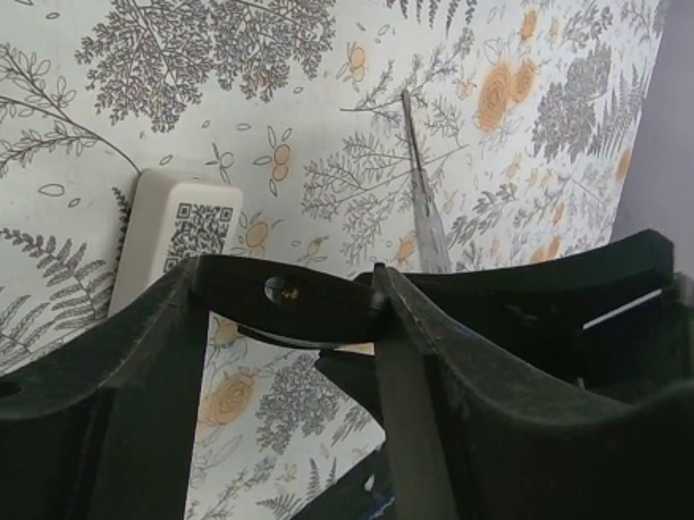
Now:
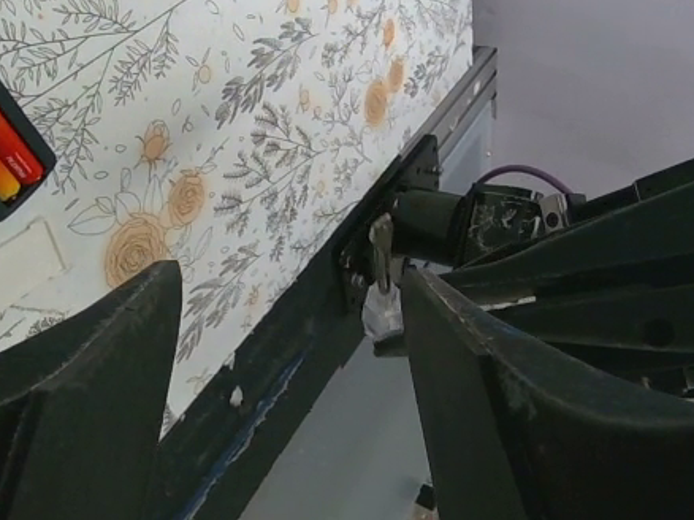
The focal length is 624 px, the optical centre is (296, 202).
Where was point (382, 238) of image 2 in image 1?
hidden
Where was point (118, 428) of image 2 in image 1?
on the gripper
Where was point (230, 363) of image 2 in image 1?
[379, 450]
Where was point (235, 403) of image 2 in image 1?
[367, 488]
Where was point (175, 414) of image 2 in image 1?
[335, 475]
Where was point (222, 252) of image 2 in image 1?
hidden
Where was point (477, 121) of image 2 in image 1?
hidden
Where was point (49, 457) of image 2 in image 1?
on the gripper
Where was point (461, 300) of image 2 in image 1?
on the gripper
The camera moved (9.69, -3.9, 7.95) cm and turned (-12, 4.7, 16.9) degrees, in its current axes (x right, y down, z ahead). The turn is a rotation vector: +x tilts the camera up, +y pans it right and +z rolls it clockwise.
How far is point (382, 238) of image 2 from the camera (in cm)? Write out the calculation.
In image 1: hidden, so can't triangulate
Depth by eye: about 52.9 cm
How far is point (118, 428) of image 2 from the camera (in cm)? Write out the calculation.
In image 1: it moves with the camera, so can't triangulate
Depth by eye: about 9.8 cm
